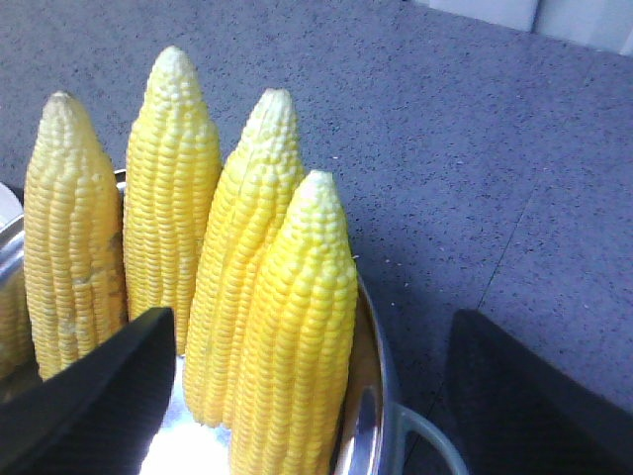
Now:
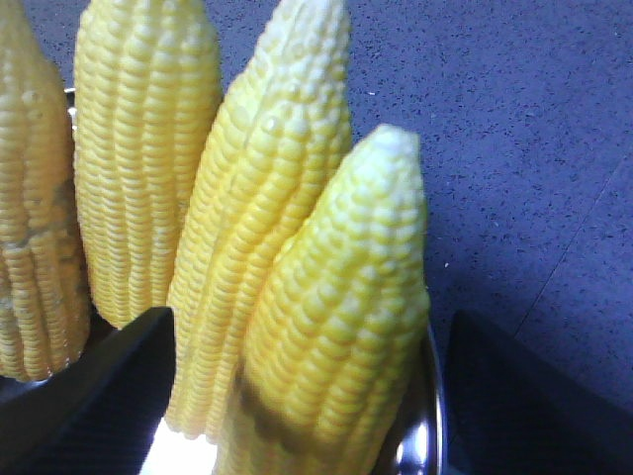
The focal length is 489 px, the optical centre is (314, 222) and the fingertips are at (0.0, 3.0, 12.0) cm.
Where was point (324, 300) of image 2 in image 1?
[291, 271]
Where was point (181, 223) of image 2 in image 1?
[198, 253]
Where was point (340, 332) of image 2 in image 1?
[302, 289]
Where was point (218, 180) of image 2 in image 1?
[223, 217]
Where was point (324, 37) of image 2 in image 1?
[281, 126]
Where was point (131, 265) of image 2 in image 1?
[163, 290]
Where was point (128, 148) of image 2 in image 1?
[163, 204]
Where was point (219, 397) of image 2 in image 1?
[232, 380]
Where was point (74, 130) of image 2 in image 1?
[124, 196]
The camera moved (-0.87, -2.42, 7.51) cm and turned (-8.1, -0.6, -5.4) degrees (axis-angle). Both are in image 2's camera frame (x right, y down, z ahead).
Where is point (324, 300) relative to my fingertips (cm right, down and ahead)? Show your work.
In image 1: (291, 271)
Lens distortion: small
With the camera's turn undone = (291, 271) rotated by (8.1, 0.6, 5.4) degrees = (295, 200)
Parallax in y = 200 - 300 = -100 px
Pixels from centre = 200 - 222 = -22 px
Depth = (focal length · move down - pixels from centre · move ahead) / parallax = (489 · (-2.42) - (-22) · 7.51) / (-100) = (-1183.38 - (-165.22)) / (-100) = -1018.16 / (-100) = 10.2 cm
Right of the camera = (x - centre x) · depth / focal length = (324 - 314) · 10.2 / 489 = 0.2 cm
Down from the camera = (y - centre y) · depth / focal length = (300 - 222) · 10.2 / 489 = 1.6 cm
Offset = (right, down, depth) - fingertips = (0.2, 1.6, 10.2) - (0.0, 3.0, 12.0) = (0.2, -1.4, -1.8) cm
Between the fingers? no
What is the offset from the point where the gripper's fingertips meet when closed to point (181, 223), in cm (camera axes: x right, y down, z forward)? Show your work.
In image 1: (198, 253)
Lens distortion: small
With the camera's turn undone = (198, 253) rotated by (8.1, 0.6, 5.4) degrees = (204, 173)
Parallax in y = 173 - 223 = -50 px
Pixels from centre = 173 - 222 = -49 px
Depth = (focal length · move down - pixels from centre · move ahead) / parallax = (489 · (-2.42) - (-49) · 7.51) / (-50) = (-1183.38 - (-367.99)) / (-50) = -815.39 / (-50) = 16.3 cm
Right of the camera = (x - centre x) · depth / focal length = (181 - 314) · 16.3 / 489 = -4.4 cm
Down from the camera = (y - centre y) · depth / focal length = (223 - 222) · 16.3 / 489 = 0.0 cm
Offset = (right, down, depth) - fingertips = (-4.4, 0.0, 16.3) - (0.0, 3.0, 12.0) = (-4.4, -3.0, 4.3) cm
Between the fingers? no
